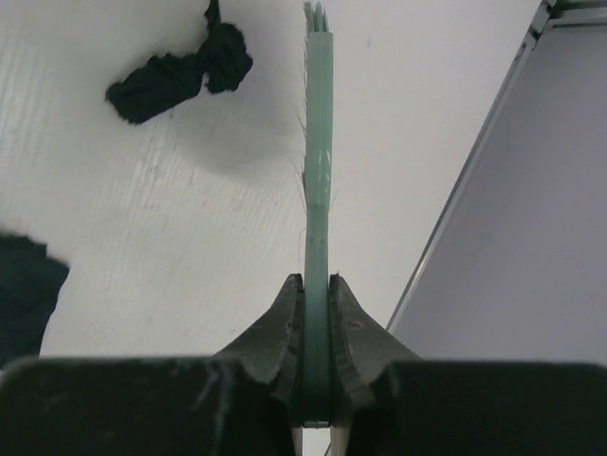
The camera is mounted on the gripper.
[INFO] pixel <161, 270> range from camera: 308 millimetres.
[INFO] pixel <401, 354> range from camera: 75 millimetres.
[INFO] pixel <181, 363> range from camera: 34 millimetres.
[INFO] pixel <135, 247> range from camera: 292 millimetres.
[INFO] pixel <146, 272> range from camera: 303 millimetres.
